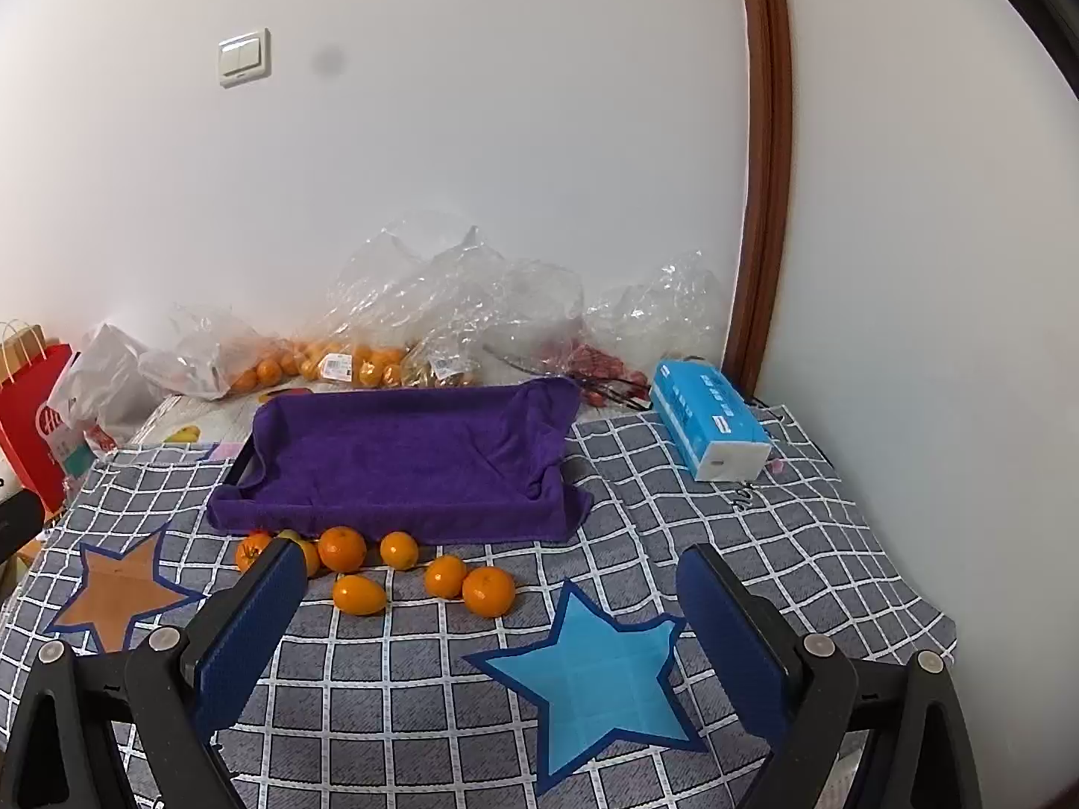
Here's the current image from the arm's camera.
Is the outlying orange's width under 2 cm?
No
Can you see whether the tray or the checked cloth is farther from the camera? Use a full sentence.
When the tray and the checked cloth are compared by camera distance, the farther is the tray.
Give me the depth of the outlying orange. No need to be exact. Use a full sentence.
The z-distance from the camera to the outlying orange is 32 cm.
